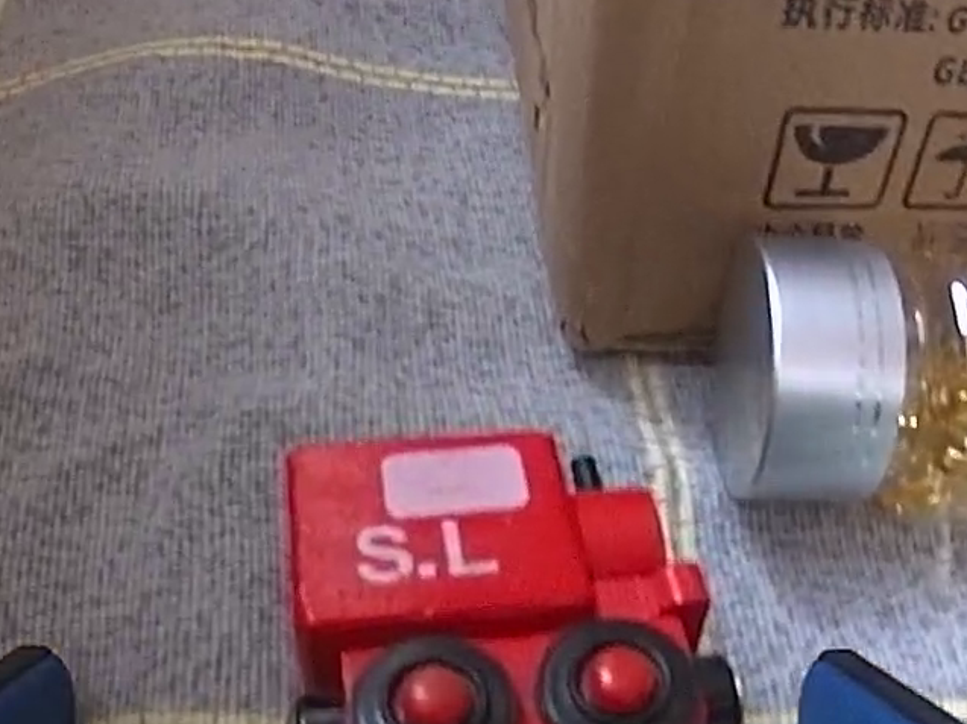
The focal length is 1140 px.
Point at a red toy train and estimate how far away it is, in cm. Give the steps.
Pixel: (498, 621)
Edge pixels: (299, 652), (701, 628)
Size in pixels = √((701 − 299)² + (652 − 628)²) = 403 px
Actual size ≈ 4.9 cm
Depth = focal length × actual size / size in pixels = 1140 × 4.9 / 403 = 13.9 cm
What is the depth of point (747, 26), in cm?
14.2
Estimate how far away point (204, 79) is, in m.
0.239
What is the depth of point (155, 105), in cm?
23.3
